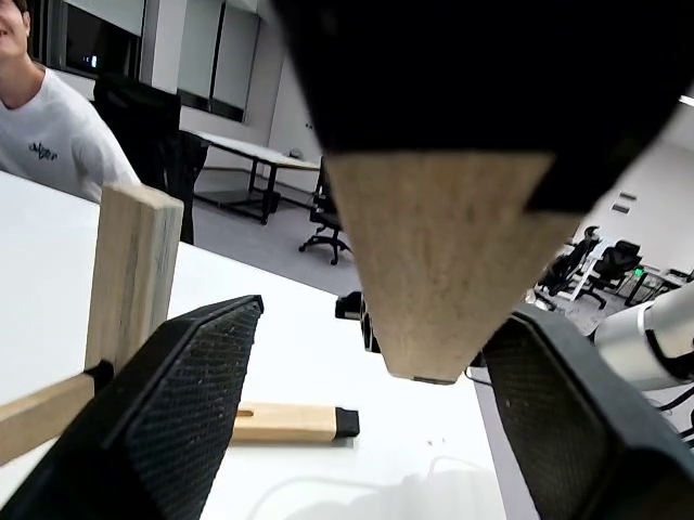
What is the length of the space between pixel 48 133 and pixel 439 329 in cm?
120.4

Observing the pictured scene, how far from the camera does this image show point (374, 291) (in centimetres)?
6.6

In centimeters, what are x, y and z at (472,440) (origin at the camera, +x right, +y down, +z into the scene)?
(15.0, 20.9, 43.3)

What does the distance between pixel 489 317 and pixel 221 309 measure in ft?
0.200

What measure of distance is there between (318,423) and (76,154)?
101.2 centimetres

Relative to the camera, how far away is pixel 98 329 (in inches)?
6.95

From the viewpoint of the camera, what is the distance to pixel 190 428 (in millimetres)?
62

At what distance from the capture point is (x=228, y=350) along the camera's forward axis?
7.7 centimetres

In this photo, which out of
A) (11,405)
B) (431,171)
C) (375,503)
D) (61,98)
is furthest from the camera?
(61,98)

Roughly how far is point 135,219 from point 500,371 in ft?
0.569

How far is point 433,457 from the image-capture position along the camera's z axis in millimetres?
387

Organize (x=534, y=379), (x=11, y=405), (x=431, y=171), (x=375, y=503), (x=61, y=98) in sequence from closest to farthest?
(x=431, y=171) → (x=534, y=379) → (x=11, y=405) → (x=375, y=503) → (x=61, y=98)

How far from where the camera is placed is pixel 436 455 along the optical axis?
0.391 metres

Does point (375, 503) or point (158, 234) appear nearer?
point (158, 234)

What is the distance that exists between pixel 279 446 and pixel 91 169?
975 mm

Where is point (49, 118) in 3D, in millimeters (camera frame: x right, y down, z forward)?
(-799, -422, 843)

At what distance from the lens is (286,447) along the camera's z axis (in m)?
0.339

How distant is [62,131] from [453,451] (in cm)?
116.9

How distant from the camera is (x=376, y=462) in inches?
14.06

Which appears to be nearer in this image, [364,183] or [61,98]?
[364,183]

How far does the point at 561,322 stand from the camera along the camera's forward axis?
0.070 meters

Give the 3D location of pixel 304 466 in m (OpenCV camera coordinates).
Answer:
(-0.053, 0.184, 0.327)

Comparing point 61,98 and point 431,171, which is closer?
point 431,171
